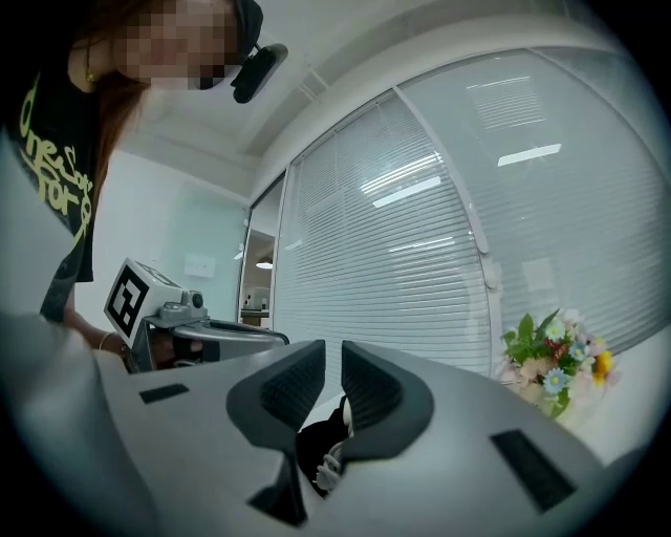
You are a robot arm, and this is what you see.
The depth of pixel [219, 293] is 57.0 inches.
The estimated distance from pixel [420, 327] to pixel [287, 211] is 44.4 inches.
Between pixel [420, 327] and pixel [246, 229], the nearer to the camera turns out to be pixel [420, 327].
